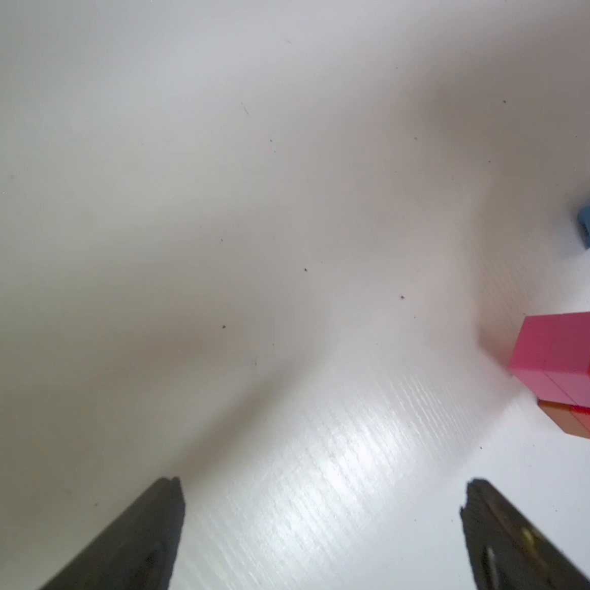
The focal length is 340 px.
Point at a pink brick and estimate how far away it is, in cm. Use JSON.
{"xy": [577, 327], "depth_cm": 16.6}
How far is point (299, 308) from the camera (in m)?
0.156
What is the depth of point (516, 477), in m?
0.195
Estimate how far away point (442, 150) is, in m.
0.196
